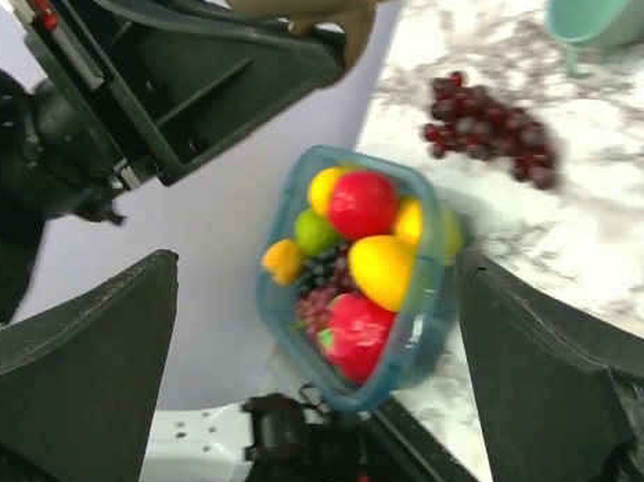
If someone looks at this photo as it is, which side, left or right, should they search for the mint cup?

Right

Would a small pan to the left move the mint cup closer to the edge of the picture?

Yes

